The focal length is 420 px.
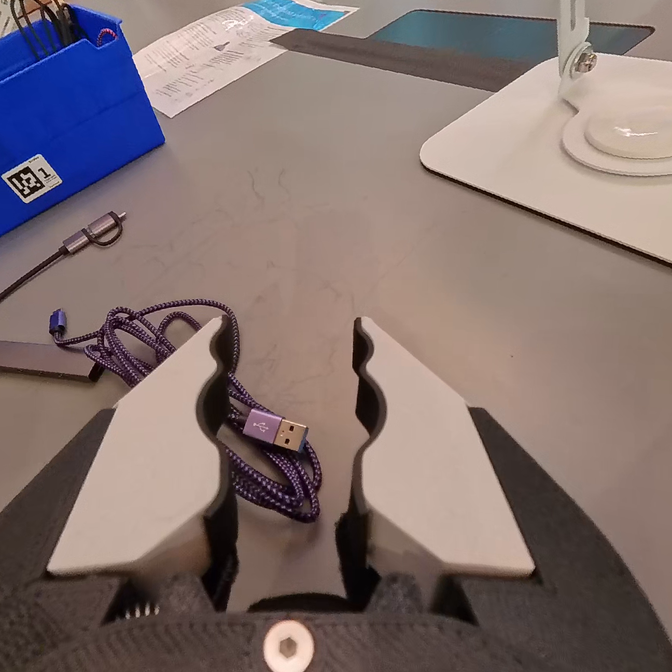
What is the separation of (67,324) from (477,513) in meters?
0.30

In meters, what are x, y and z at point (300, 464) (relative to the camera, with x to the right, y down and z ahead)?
(-0.017, 0.057, 0.181)

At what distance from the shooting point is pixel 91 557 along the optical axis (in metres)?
0.06

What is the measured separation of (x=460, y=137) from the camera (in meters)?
0.32

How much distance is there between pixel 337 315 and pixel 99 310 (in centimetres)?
17.4

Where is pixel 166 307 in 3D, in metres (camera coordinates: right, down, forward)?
(-0.110, -0.018, 0.258)

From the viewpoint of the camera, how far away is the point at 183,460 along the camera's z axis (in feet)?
0.25

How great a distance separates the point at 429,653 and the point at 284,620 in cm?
1.7

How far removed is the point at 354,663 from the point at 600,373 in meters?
0.18

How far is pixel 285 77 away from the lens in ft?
1.54

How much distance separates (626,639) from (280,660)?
0.04m

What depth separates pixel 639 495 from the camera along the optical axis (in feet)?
0.52

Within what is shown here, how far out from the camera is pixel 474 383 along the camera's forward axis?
0.20 metres

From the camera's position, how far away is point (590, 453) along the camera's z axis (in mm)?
169

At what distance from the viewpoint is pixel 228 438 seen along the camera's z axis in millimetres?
199

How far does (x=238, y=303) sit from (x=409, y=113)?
22.7 cm

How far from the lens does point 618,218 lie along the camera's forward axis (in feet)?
0.78

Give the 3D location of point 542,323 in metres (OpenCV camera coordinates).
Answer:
(0.096, -0.005, 0.211)
